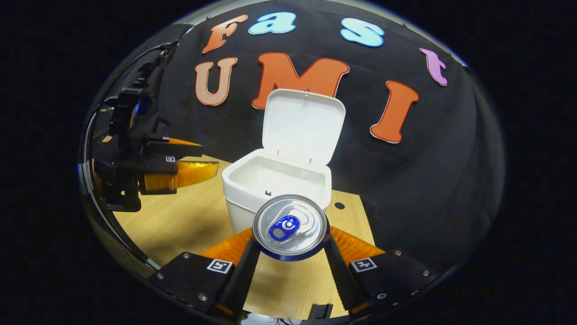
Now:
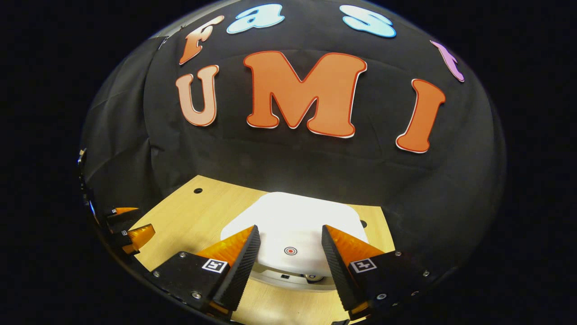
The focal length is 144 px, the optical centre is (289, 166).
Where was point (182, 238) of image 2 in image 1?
[172, 201]
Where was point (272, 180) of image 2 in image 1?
hidden
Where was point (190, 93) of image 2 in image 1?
[207, 77]
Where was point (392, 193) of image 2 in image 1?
[369, 180]
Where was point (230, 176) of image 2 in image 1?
[225, 153]
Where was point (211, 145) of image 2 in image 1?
[214, 123]
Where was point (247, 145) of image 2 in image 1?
[246, 124]
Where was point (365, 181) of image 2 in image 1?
[344, 165]
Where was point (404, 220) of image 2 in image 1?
[380, 208]
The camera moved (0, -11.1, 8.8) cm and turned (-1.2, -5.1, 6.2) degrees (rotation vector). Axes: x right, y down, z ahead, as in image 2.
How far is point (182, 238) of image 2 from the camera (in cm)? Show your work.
Match in image 1: (172, 201)
Lens distortion: too large to triangulate
Depth: about 35.3 cm
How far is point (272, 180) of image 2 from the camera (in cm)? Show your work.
Match in image 1: hidden, so can't triangulate
Depth: about 57.8 cm
